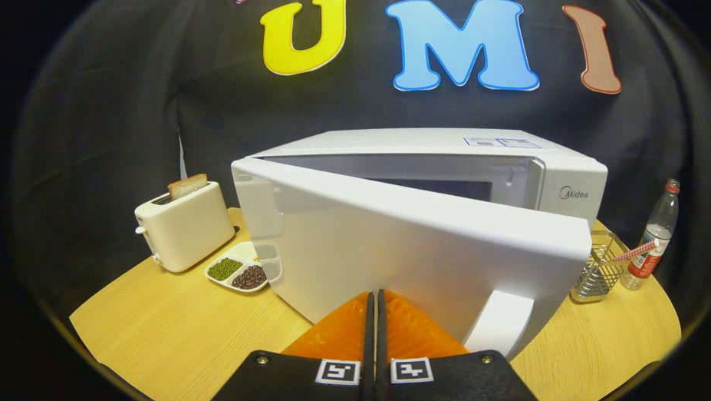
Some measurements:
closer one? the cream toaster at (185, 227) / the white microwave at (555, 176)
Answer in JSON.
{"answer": "white microwave"}
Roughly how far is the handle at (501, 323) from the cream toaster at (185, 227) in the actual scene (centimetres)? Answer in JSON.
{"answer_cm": 54.0}
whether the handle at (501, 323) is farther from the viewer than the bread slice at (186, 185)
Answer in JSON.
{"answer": false}
